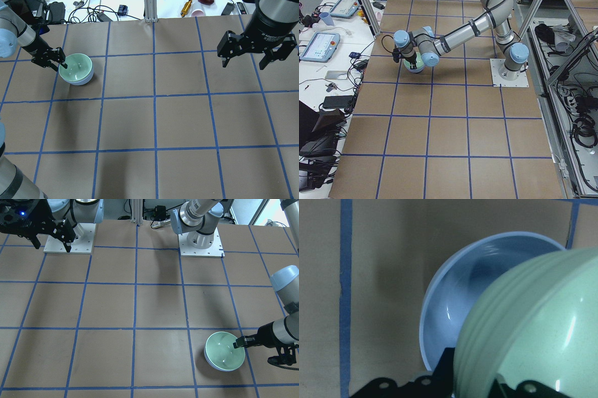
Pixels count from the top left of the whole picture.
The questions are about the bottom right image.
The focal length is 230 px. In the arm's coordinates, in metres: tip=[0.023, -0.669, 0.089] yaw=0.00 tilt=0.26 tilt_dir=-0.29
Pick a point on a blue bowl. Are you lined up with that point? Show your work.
Blue bowl: pixel (452, 307)
Going straight down, the gripper lands at: (435, 327)
Offset right in the image ≈ 0.020 m
Offset up in the image ≈ 0.013 m
Image right, in the arm's axes = (cos(yaw), sin(yaw)) = (cos(0.00), sin(0.00)) = (1.000, 0.000)
Image up, in the arm's axes = (-sin(yaw), cos(yaw)) = (0.000, 1.000)
Move = offset right × image right + offset up × image up = 0.020 × (1.000, 0.000) + 0.013 × (0.000, 1.000) = (0.020, 0.013) m
New position = tip + move = (0.023, -0.669) + (0.020, 0.013) = (0.043, -0.656) m
Distance to move = √(0.020² + 0.013²) = 0.024 m
Lined up (within 0.02 m)? 0.024 ≥ 0.02, so no
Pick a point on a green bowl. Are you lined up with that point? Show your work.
Green bowl: pixel (537, 328)
Going straight down, the gripper lands at: (435, 327)
Offset right in the image ≈ 0.063 m
Offset up in the image ≈ 0.016 m
Image right, in the arm's axes = (cos(yaw), sin(yaw)) = (cos(0.00), sin(0.00)) = (1.000, 0.000)
Image up, in the arm's axes = (-sin(yaw), cos(yaw)) = (0.000, 1.000)
Move = offset right × image right + offset up × image up = 0.063 × (1.000, 0.000) + 0.016 × (0.000, 1.000) = (0.063, 0.016) m
New position = tip + move = (0.023, -0.669) + (0.063, 0.016) = (0.086, -0.653) m
Distance to move = √(0.063² + 0.016²) = 0.065 m
Lined up (within 0.02 m)? 0.065 ≥ 0.02, so no
